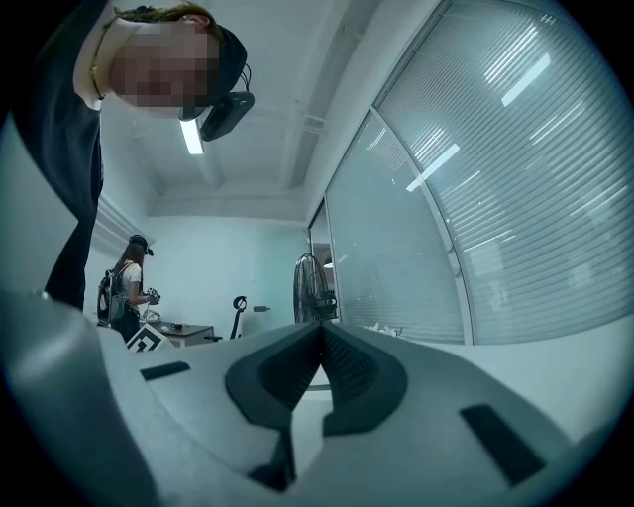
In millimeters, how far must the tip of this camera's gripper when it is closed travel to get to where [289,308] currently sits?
2159

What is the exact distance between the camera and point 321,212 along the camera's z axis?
215.6 cm

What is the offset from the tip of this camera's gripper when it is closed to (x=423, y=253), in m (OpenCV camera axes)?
(0.474, -0.036, 0.497)

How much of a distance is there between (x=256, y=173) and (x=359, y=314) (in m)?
2.99

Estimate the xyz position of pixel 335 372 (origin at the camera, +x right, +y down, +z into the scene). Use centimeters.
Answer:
(0.9, 7.8, 7.8)

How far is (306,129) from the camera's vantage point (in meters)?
1.79

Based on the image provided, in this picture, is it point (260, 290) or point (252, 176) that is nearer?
point (260, 290)

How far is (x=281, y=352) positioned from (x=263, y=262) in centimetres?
230.8

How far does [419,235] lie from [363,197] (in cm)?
56.8

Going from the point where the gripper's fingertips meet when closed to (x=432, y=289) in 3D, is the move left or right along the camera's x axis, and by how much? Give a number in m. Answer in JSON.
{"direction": "right", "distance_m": 0.489}

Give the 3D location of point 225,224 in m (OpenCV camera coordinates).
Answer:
(-1.630, -0.428, 2.272)

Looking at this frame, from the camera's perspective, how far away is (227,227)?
2259 millimetres

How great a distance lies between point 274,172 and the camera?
270.2 centimetres

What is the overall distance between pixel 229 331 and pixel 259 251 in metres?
1.27

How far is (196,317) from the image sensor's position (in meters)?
1.69

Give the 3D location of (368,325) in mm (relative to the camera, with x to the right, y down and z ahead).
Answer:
(335, 543, 973)

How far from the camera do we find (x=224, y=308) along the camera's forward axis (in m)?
1.84

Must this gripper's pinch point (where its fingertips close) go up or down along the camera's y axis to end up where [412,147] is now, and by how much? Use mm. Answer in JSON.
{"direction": "up", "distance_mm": 588}

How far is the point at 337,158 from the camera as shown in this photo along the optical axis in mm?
1408

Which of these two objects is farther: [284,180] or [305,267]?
[284,180]

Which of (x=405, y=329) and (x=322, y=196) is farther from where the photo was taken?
(x=322, y=196)

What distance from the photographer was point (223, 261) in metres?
2.06

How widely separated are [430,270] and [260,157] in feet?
9.58

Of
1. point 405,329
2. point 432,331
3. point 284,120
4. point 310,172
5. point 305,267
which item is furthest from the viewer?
point 310,172

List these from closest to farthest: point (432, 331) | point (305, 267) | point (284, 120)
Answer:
point (432, 331)
point (305, 267)
point (284, 120)

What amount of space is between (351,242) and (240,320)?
1850 mm

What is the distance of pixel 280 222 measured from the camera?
2534 mm
